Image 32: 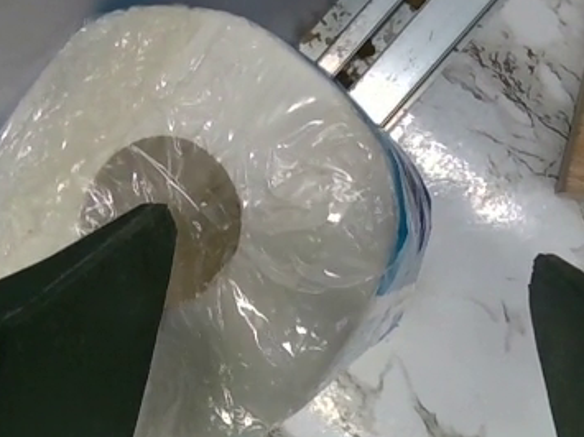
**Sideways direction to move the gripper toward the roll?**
left

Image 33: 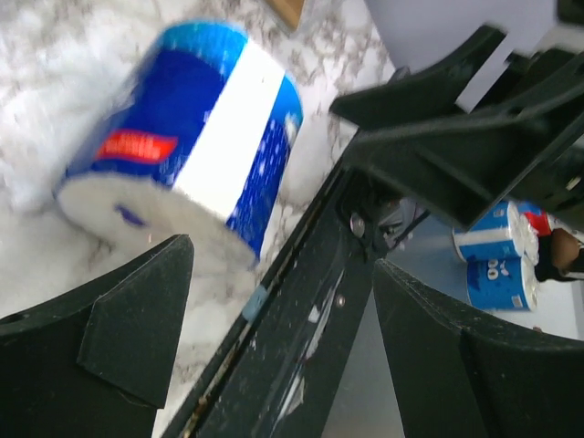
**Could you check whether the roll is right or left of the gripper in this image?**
left

